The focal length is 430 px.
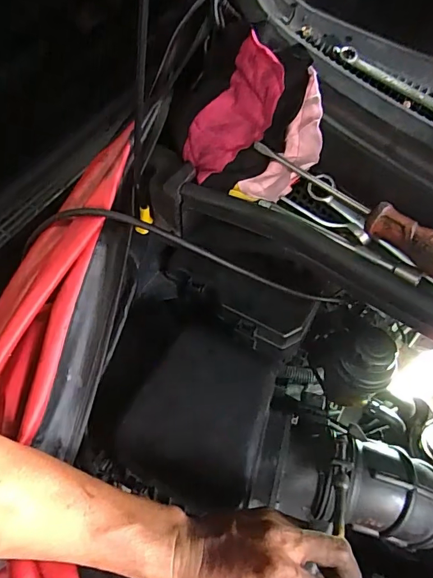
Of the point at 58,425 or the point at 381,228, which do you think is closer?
the point at 381,228

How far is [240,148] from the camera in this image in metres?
0.404

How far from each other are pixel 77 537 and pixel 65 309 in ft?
0.632

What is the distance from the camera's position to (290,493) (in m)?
0.434

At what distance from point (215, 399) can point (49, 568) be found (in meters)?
0.192

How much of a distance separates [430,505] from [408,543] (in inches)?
1.96

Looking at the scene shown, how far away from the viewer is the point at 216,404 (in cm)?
43.4

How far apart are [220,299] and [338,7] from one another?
35.5 cm

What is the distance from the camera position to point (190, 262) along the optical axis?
0.585m

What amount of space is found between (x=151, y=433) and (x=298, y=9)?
46.0cm

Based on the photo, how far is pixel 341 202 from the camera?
0.353 metres

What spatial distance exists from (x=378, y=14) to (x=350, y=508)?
1.651 ft

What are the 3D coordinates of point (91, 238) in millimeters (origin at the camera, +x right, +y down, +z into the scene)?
(-125, -51, 439)

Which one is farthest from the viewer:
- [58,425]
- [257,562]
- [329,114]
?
[58,425]

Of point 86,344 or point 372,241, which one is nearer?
point 372,241

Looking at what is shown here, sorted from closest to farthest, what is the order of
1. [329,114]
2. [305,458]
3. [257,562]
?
[257,562] → [329,114] → [305,458]

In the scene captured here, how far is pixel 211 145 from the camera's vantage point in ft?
1.369

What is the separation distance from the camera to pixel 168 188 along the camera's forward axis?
41.2 cm

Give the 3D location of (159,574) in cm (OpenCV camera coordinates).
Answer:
(-4.3, 21.4, 32.3)

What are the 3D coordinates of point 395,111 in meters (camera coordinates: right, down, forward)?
(0.140, -0.139, 0.336)

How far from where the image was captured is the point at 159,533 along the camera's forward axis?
13.14 inches

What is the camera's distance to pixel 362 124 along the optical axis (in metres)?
0.346
